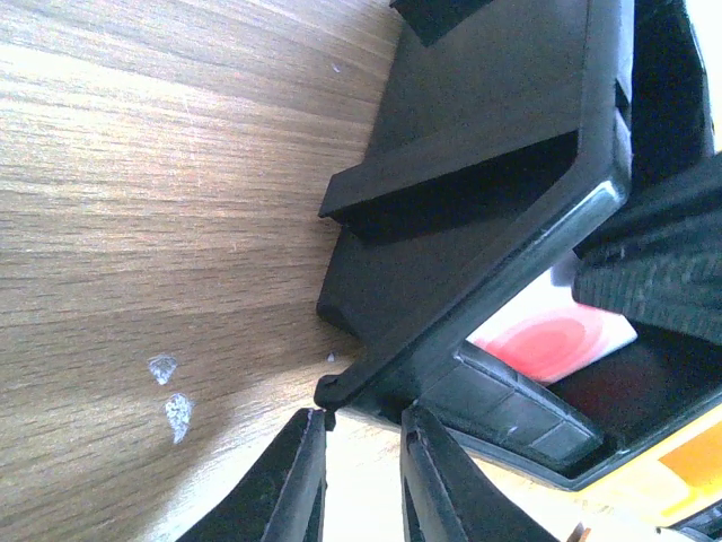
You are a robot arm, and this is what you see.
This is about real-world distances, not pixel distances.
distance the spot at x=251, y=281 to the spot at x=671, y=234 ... 99 mm
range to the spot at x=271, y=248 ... 115 mm
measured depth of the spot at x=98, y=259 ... 87 mm
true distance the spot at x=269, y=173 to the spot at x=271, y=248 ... 20 mm
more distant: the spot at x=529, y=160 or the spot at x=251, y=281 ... the spot at x=251, y=281
